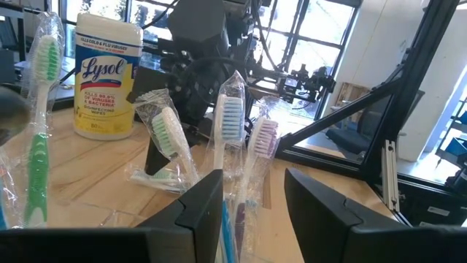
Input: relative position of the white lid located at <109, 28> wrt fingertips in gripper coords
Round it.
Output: left 22 centimeters / up 9 centimeters / forward 32 centimeters
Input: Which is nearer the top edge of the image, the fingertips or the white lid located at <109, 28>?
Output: the white lid located at <109, 28>
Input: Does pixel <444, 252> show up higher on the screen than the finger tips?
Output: no
